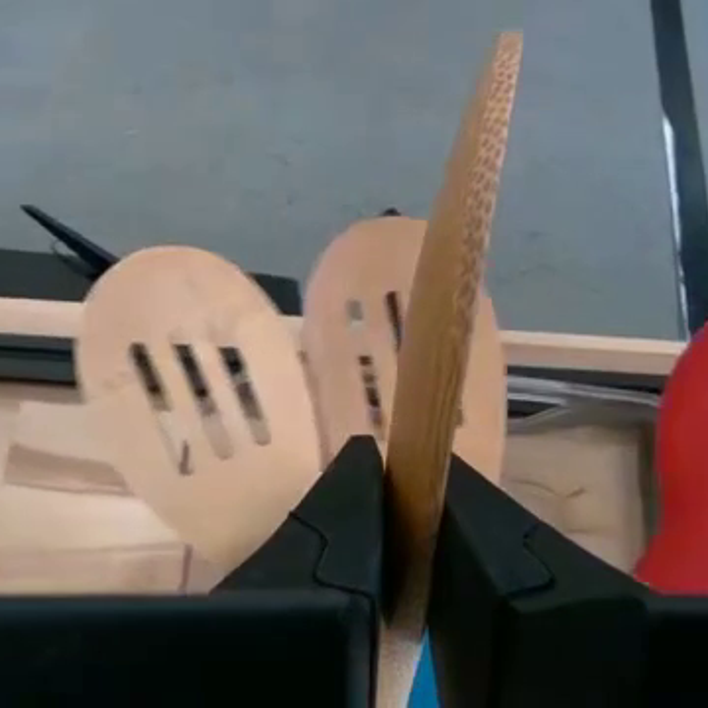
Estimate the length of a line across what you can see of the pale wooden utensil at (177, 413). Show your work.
Real size ≈ 6.5 cm
Endpoints: (120, 471), (277, 314)
Size in the image = √((277 − 120)² + (471 − 314)²) = 222 px
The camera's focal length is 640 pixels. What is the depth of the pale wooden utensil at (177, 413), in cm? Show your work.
Depth = focal length × real size / size in the image = 640 × 6.5 / 222 = 18.7 cm
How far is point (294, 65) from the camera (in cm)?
150.9
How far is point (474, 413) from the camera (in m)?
0.196
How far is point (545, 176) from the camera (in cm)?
140.2
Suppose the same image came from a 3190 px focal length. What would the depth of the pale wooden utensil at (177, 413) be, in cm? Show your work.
Depth = focal length × real size / size in the image = 3190 × 6.5 / 222 = 93.4 cm
